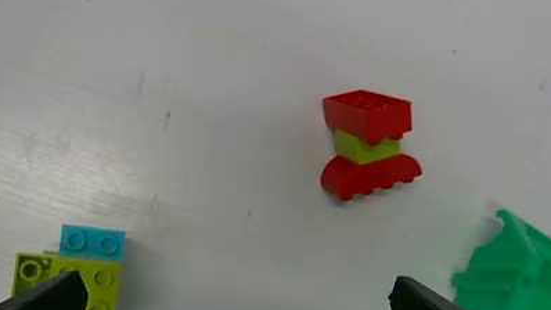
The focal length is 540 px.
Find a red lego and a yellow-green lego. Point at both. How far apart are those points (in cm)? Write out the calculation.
Red lego: pixel (374, 118), depth ≈ 32.8 cm
Yellow-green lego: pixel (352, 147), depth ≈ 35.5 cm
Gap across the image ≈ 1.7 cm
Depth gap = 35.5 − 32.8 = 2.7 cm
Total distance = √(gap across the image² + depth gap²) = √(1.7² + 2.7²) = 3.2 cm
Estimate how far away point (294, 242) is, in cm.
38.0
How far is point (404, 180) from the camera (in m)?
0.372
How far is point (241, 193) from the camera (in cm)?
37.4
